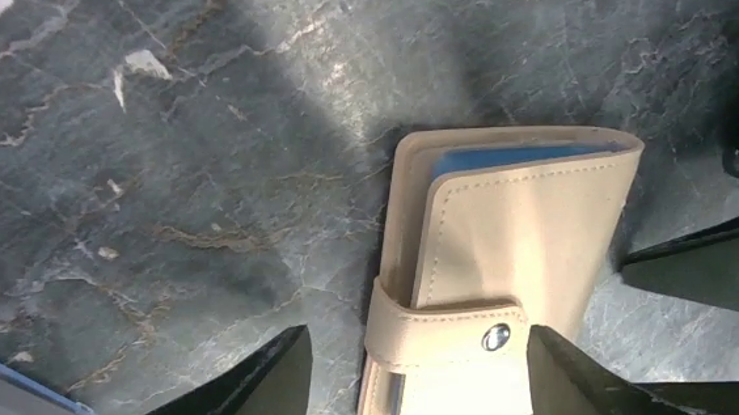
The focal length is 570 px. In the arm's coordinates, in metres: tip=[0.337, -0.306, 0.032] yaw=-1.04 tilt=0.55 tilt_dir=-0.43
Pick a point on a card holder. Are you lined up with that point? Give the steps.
Card holder: at (499, 231)
Where the gripper would land: (411, 327)
Error right in the picture ≈ 0.026 m
Error up in the picture ≈ 0.023 m
Picture right, in the arm's axes = (cos(yaw), sin(yaw)) = (cos(-1.04), sin(-1.04)) = (0.506, -0.862)
Picture up, in the arm's axes = (-sin(yaw), cos(yaw)) = (0.862, 0.506)
Move = error right * picture right + error up * picture up = 0.026 * (0.506, -0.862) + 0.023 * (0.862, 0.506) = (0.033, -0.011) m
Goal = tip + move = (0.337, -0.306) + (0.033, -0.011) = (0.370, -0.317) m
Length of the move = sqrt(0.033^2 + (-0.011)^2) = 0.035 m
Lined up (within 0.02 m)? 0.035 >= 0.02, so no
